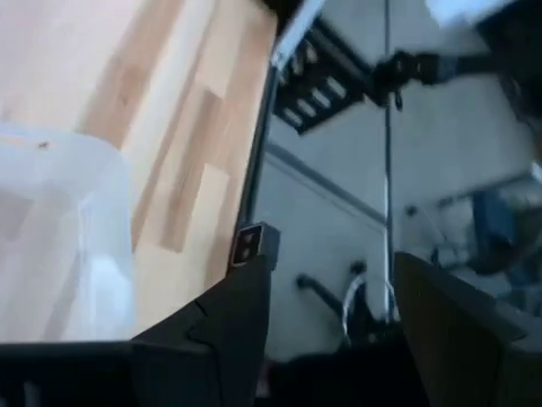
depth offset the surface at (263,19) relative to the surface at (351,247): -118.6 cm.
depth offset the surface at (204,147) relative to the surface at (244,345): 36.0 cm.
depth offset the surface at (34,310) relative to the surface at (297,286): -120.2 cm.
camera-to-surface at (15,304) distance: 27.7 cm.
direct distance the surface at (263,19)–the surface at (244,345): 61.9 cm.
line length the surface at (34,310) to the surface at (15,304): 1.3 cm.
